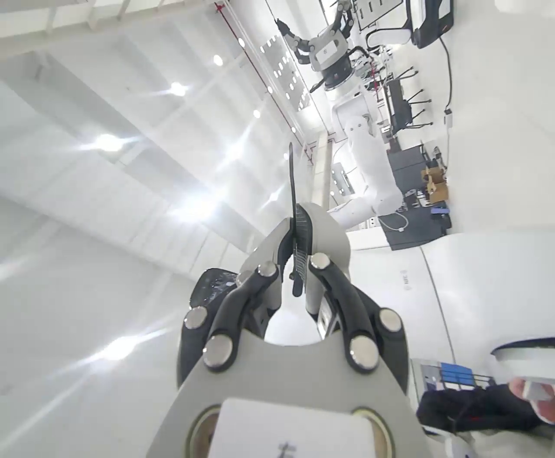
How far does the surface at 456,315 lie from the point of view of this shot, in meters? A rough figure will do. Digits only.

0.3

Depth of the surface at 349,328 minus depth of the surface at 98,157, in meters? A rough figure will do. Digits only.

-4.0

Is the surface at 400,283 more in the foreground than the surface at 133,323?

yes

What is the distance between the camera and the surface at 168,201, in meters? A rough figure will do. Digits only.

4.7

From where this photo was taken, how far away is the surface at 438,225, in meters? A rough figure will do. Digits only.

4.5

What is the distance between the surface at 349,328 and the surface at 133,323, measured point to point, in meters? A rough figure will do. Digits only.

5.5

